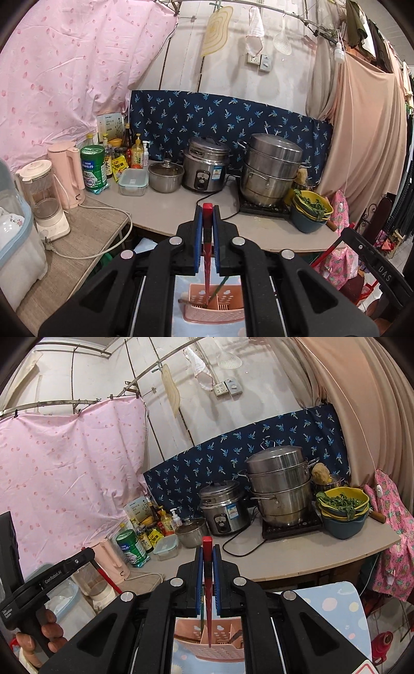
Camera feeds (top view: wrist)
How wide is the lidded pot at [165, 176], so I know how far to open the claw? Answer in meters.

It's about 0.175 meters across.

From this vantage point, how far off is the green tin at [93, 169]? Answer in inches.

It's about 23.0 inches away.

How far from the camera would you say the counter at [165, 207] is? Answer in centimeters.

About 68.2 centimeters.

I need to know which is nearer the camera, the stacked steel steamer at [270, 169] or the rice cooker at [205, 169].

The stacked steel steamer is nearer.

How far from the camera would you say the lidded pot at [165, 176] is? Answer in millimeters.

It's roughly 747 millimeters from the lens.

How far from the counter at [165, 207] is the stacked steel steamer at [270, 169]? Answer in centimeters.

The distance is about 49.5 centimeters.

